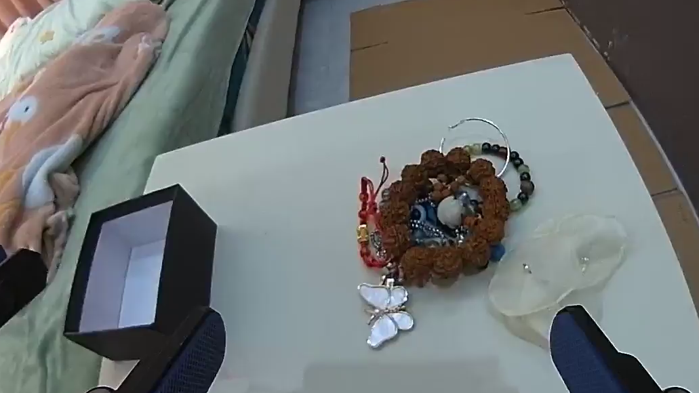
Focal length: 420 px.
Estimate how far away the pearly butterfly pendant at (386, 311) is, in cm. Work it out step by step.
Physical size ~ 3.3 cm
Opposite edges: (382, 285), (391, 338)
Apparent size = sqrt((391 - 382)**2 + (338 - 285)**2) = 54 px
Depth = focal length * physical size / apparent size = 420 * 3.3 / 54 = 25.7 cm
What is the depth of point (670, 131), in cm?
67.9
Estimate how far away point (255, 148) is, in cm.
36.6
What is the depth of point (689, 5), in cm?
49.8
